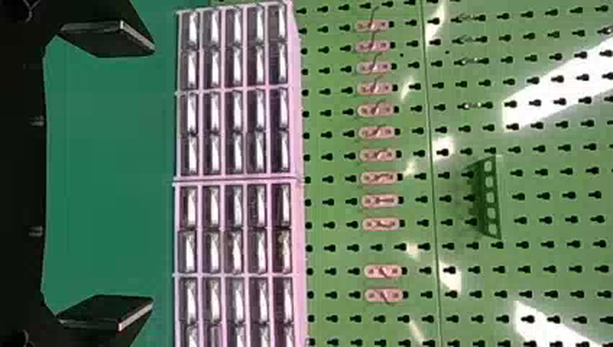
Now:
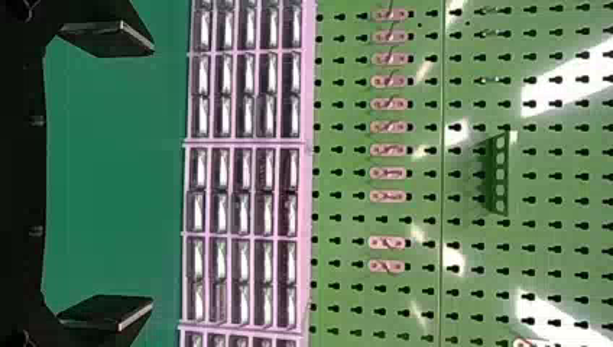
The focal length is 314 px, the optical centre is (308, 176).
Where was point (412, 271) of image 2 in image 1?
[411, 298]
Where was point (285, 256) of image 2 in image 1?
[281, 293]
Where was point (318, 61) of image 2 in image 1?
[305, 93]
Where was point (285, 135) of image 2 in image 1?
[276, 170]
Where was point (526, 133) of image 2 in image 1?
[512, 155]
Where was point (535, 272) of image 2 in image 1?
[532, 293]
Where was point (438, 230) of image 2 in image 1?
[434, 256]
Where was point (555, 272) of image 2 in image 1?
[552, 292]
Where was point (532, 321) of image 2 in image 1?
[534, 344]
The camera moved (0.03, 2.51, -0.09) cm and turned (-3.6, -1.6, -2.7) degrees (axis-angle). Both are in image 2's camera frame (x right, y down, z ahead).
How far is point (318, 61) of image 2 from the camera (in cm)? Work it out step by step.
Match in image 1: (305, 93)
Lens distortion: small
Corrected for the turn = (305, 93) rotated by (3.6, 1.6, 2.7) degrees = (318, 72)
Parallax in y = 72 - 61 = 11 px
Pixels from centre = 72 - 176 = -104 px
Depth = (focal length * move down - pixels from centre * move ahead) / parallax = (314 * 2.51 - (-104) * (-0.09)) / 11 = (788.14 - 9.36) / 11 = 778.78 / 11 = 70.8 cm
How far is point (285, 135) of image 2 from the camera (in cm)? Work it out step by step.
Match in image 1: (276, 170)
Lens distortion: small
Corrected for the turn = (276, 170) rotated by (3.6, 1.6, 2.7) degrees = (286, 149)
Parallax in y = 149 - 135 = 14 px
Pixels from centre = 149 - 176 = -27 px
Depth = (focal length * move down - pixels from centre * move ahead) / parallax = (314 * 2.51 - (-27) * (-0.09)) / 14 = (788.14 - 2.43) / 14 = 785.71 / 14 = 56.1 cm
